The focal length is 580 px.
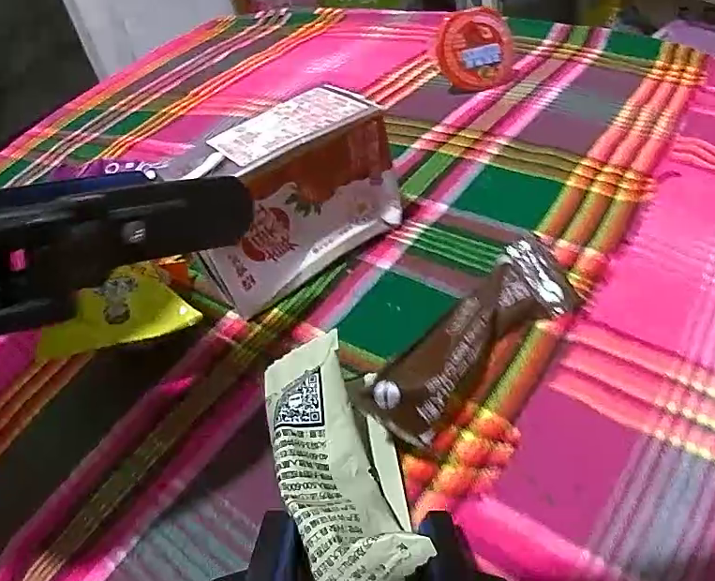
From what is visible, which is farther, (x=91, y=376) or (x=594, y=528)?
(x=91, y=376)

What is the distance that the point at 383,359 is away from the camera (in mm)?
169

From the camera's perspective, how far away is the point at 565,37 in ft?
1.120

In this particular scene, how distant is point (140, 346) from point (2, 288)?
0.360 ft

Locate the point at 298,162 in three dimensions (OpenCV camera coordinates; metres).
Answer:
(-0.018, -0.040, 0.174)

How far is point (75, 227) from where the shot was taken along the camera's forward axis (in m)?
0.104

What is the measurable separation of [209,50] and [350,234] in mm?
359

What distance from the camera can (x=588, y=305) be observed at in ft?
0.548

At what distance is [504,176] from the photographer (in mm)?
228

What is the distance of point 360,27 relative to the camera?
1.387ft

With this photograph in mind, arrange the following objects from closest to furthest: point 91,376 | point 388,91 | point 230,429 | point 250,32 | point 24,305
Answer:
point 24,305, point 230,429, point 91,376, point 388,91, point 250,32

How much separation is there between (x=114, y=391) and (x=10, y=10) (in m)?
3.417

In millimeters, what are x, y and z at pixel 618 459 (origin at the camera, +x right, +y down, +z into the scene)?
(65, 40, 129)

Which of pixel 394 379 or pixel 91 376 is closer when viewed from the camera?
pixel 394 379

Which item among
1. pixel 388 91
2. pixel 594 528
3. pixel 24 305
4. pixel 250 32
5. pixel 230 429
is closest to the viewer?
pixel 24 305

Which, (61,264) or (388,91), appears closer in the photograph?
(61,264)

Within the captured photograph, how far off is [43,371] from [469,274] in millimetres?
163

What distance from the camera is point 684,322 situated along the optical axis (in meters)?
0.156

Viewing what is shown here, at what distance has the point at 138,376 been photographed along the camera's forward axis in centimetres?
18.5

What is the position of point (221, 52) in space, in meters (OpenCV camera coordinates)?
(-0.113, -0.207, 0.457)

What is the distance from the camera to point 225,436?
159 mm

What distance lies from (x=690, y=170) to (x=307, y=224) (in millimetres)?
161

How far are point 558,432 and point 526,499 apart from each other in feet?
0.069
